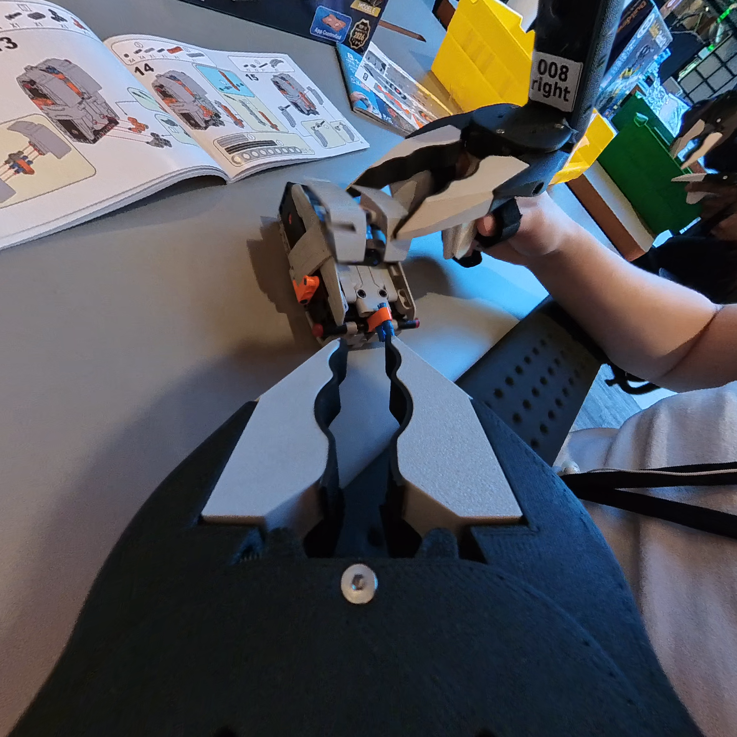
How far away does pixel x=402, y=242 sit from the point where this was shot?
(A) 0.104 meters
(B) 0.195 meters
B
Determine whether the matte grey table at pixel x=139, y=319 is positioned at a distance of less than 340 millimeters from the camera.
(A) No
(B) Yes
B
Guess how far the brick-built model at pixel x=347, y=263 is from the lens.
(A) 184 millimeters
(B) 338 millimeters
A
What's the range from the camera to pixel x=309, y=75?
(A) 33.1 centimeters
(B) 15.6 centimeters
A
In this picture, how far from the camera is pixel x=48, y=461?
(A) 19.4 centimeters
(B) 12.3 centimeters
B
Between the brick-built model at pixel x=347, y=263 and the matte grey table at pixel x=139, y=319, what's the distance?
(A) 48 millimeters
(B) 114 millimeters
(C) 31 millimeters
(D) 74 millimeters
B
